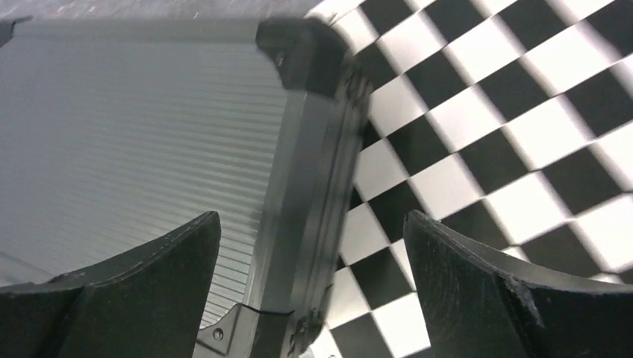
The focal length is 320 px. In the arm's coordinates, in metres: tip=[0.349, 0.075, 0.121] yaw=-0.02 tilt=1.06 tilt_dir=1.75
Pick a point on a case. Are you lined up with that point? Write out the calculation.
Case: at (177, 118)
Spot straight below the gripper: (358, 219)
Error right in the picture ≈ -0.091 m
Error up in the picture ≈ 0.060 m
Picture right, in the arm's axes = (cos(yaw), sin(yaw)) = (cos(-0.02), sin(-0.02)) = (1.000, -0.020)
Picture up, in the arm's axes = (-sin(yaw), cos(yaw)) = (0.020, 1.000)
Move = error right * picture right + error up * picture up = -0.091 * (1.000, -0.020) + 0.060 * (0.020, 1.000) = (-0.090, 0.062) m
Goal = tip + move = (0.349, 0.075) + (-0.090, 0.062) = (0.259, 0.137) m
Distance to move = sqrt((-0.090)^2 + 0.062^2) = 0.109 m
Lined up (within 0.02 m)? 0.109 >= 0.02, so no
